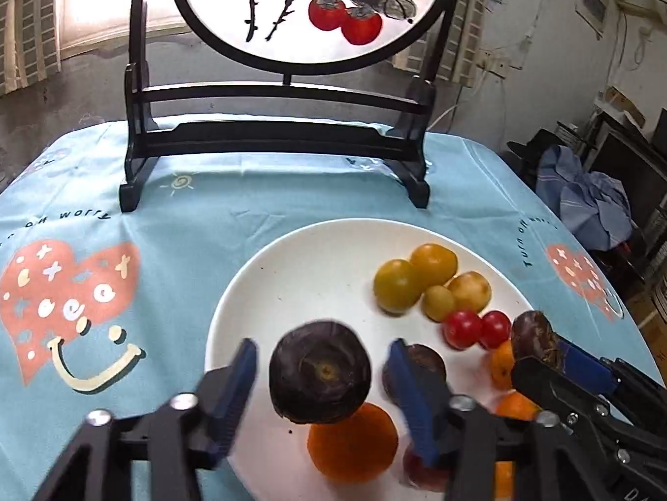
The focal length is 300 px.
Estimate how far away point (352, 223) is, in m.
0.250
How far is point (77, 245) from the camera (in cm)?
21.2
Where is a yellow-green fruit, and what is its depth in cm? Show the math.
Location: (396, 281)
Endpoints: (388, 261), (405, 311)
Size in pixels = √((405 − 388)² + (311 − 261)²) = 53 px
Real size ≈ 3.9 cm
Depth = focal length × real size ÷ size in pixels = 300 × 3.9 ÷ 53 = 22.1 cm
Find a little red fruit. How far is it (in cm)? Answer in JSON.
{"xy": [361, 28], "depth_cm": 24.3}
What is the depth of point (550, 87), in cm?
86.2
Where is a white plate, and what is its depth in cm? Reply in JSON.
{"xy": [317, 270], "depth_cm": 23.1}
